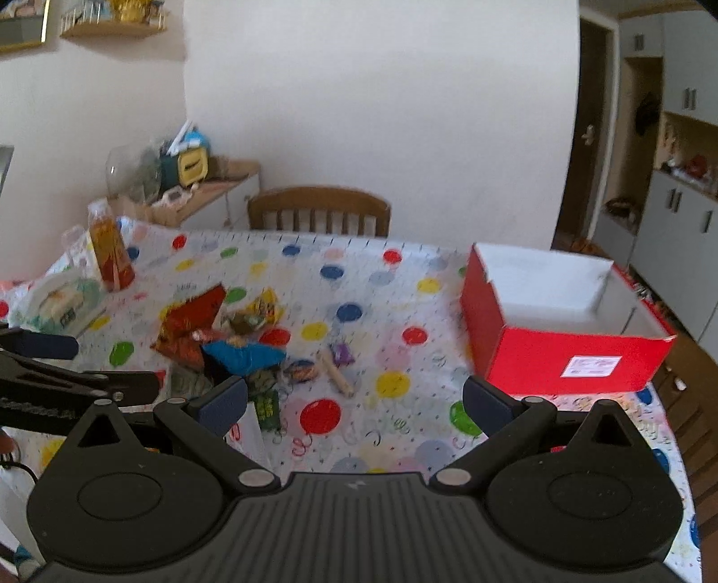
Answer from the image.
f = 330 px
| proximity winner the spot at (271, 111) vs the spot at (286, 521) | spot at (286, 521) |
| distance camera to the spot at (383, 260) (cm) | 65.3 |
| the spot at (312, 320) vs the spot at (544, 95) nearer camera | spot at (312, 320) |
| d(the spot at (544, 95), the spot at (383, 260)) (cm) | 101.7 |
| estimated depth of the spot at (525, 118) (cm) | 102.8 |
